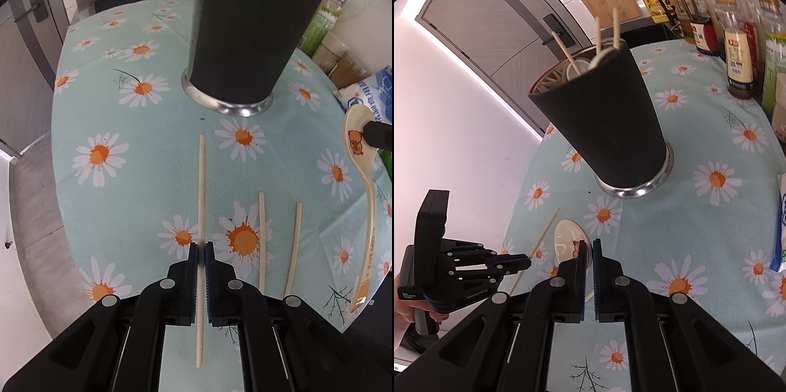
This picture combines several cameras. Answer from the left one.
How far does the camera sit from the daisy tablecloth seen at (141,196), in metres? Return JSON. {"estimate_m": 0.160}
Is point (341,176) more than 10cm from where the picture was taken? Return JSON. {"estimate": true}
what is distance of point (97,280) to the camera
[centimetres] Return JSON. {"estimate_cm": 13.7}
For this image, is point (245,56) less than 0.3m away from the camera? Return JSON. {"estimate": true}
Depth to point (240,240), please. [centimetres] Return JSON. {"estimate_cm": 15.6}
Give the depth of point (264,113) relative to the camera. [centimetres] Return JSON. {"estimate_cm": 19.7}
